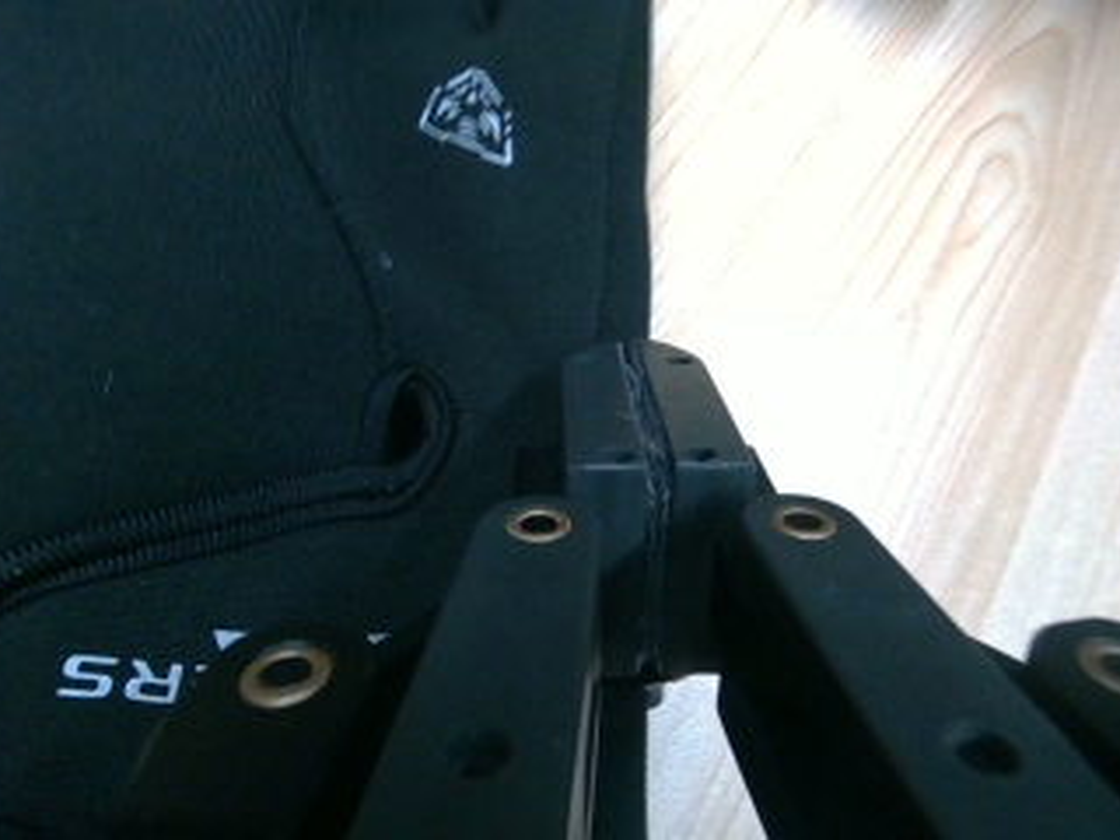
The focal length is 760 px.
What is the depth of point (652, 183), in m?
0.150
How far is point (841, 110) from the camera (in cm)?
17.0
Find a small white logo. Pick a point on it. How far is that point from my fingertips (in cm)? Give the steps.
Where the fingertips would meet: pixel (642, 434), depth ≈ 11.2 cm
Small white logo: pixel (467, 113), depth ≈ 12.9 cm
Ahead = object depth - fingertip depth = 12.9 - 11.2 = 1.7 cm
Right of the fingertips ≈ -2.8 cm
Down from the fingertips ≈ -5.4 cm
Straight-line distance = √(ahead² + right² + down²) = √(1.7² + (-2.8)² + (-5.4)²) = 6.3 cm
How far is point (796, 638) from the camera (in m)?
0.064
